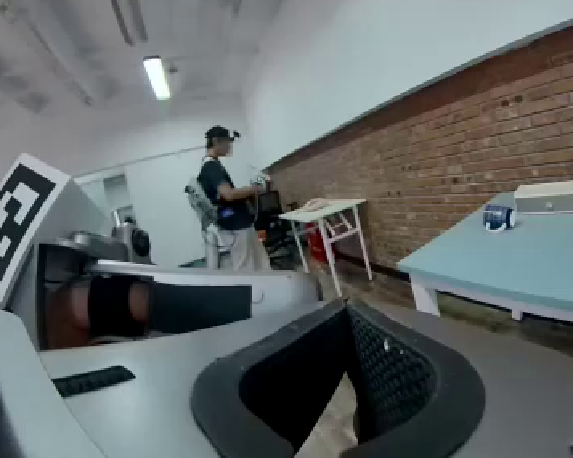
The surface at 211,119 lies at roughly 4.4 m from the camera.
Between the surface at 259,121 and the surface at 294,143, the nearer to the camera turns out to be the surface at 294,143.
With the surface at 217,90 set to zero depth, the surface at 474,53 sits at -3.6 m.
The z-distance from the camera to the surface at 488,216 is 0.6 m.
